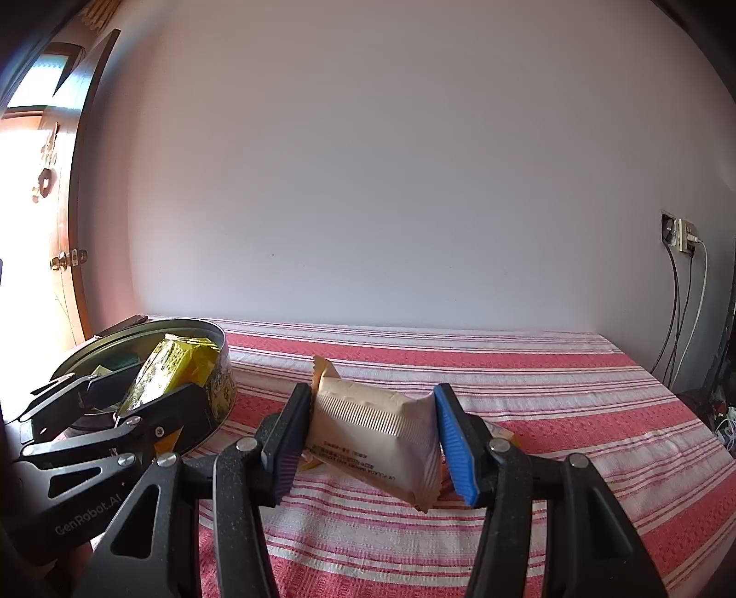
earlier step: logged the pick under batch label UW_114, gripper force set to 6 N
<question>From where the camera stands, is pixel (336, 321) or pixel (479, 264) closer?</question>
<answer>Pixel (479, 264), it seems.</answer>
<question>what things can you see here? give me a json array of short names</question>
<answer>["beige packet", "black gripper", "round tin", "yellow packet", "striped tablecloth", "door", "wall socket", "cables"]</answer>
<question>Determine the distance from pixel (336, 321) to the beige packet at (382, 442).</question>
<answer>About 45.3 cm apart.</answer>
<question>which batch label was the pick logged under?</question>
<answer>batch label UW_114</answer>
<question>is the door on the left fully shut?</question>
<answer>no, it's standing open.</answer>
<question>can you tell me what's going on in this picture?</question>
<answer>a black gripper is holding a beige packet over a red and white striped cloth, with a round tin holding a yellow packet off to the left.</answer>
<question>farther from camera: pixel (310, 153) than the beige packet at (382, 442)? Write 1 for yes and 0 for no.</question>
<answer>1</answer>
